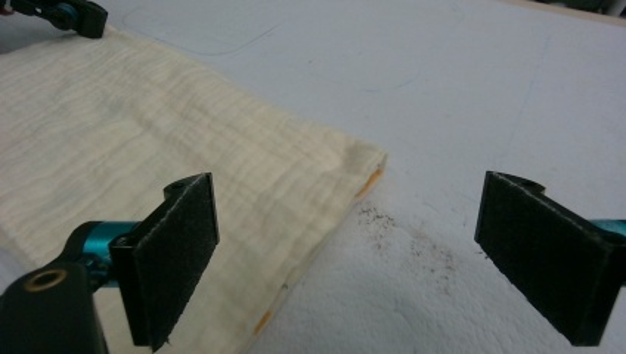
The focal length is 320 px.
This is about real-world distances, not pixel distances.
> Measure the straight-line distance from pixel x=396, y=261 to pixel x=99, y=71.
Around 0.255 metres, point to point.
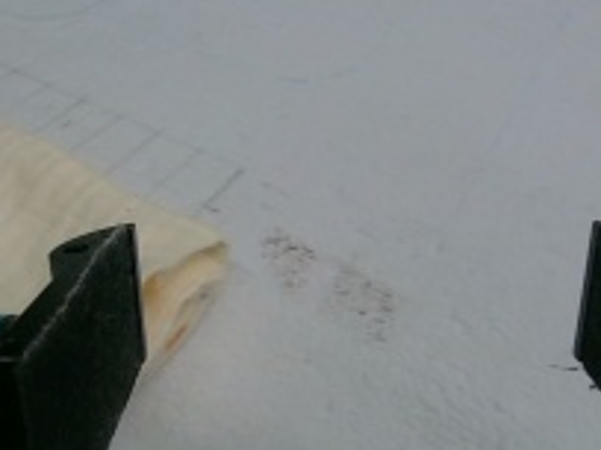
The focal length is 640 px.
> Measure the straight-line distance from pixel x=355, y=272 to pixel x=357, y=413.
Around 0.050 metres, point to point.
